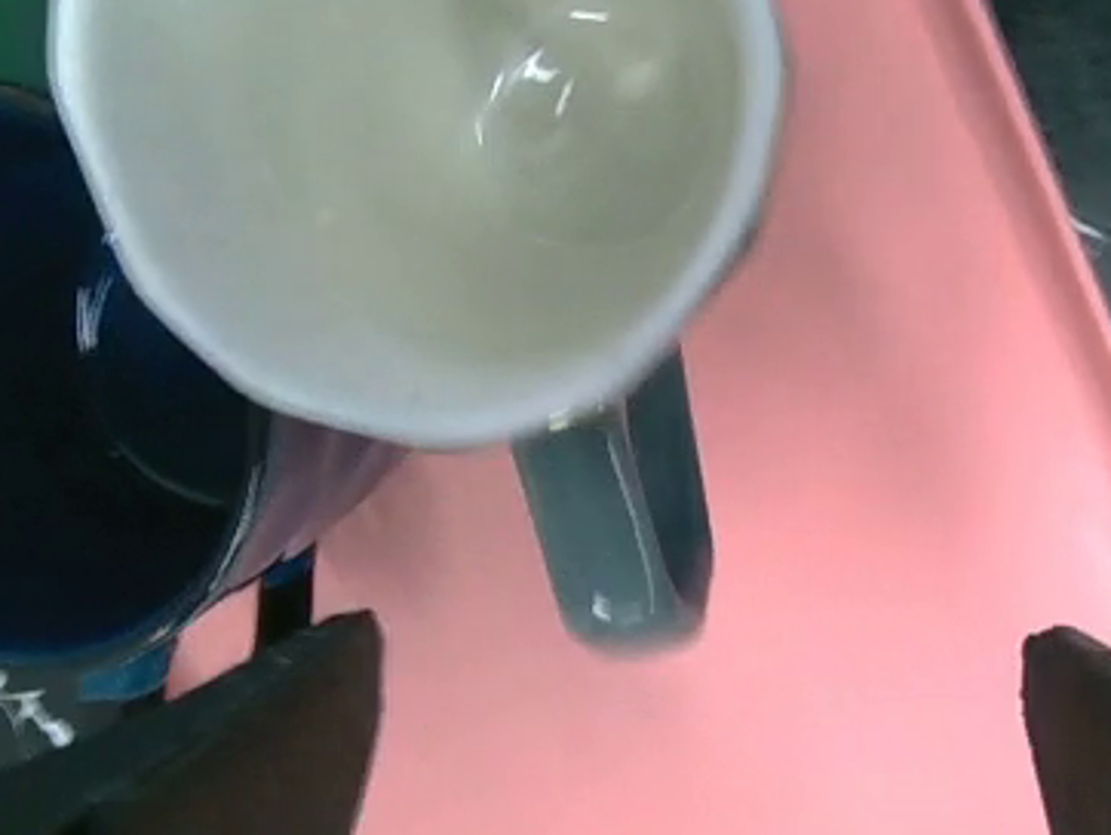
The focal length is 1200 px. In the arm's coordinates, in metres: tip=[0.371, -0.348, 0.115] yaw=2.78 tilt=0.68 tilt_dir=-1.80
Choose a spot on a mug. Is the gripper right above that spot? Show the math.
Mug: at (323, 112)
Spot straight below the gripper: (707, 618)
Gap right in the picture ≈ -0.042 m
Gap up in the picture ≈ 0.062 m
Picture right, in the arm's axes = (cos(yaw), sin(yaw)) = (cos(2.78), sin(2.78)) = (-0.935, 0.354)
Picture up, in the arm's axes = (-sin(yaw), cos(yaw)) = (-0.354, -0.935)
Move = gap right × picture right + gap up × picture up = -0.042 × (-0.935, 0.354) + 0.062 × (-0.354, -0.935) = (0.017, -0.073) m
Target = tip + move = (0.371, -0.348) + (0.017, -0.073) = (0.388, -0.421) m
Length of the move = √(0.017² + (-0.073)²) = 0.075 m
Lined up (within 0.02 m)? 0.075 ≥ 0.02, so no
